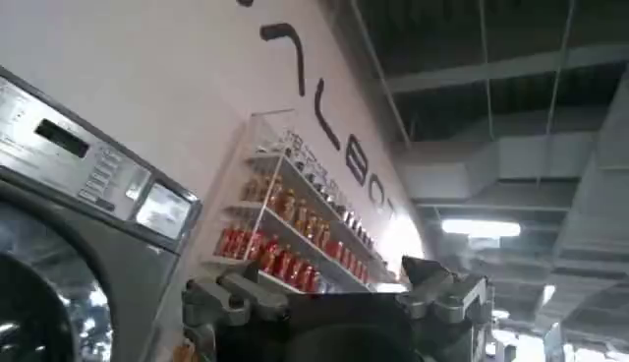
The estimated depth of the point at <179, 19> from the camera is six feet.
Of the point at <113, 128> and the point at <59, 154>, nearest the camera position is the point at <59, 154>.
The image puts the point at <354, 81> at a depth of fourteen feet.
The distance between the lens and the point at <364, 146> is fifteen feet.
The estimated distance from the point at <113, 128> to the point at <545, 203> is twenty feet.
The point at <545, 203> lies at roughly eighteen feet from the camera.
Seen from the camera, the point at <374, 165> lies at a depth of seventeen feet.
